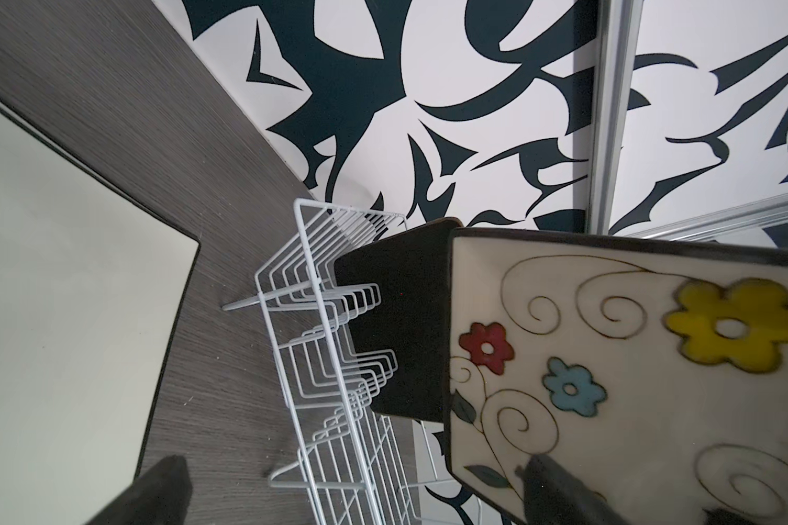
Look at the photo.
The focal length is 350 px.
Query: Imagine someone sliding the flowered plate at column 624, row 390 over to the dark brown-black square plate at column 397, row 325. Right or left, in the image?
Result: left
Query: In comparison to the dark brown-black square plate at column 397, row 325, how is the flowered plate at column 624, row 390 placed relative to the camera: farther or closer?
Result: closer
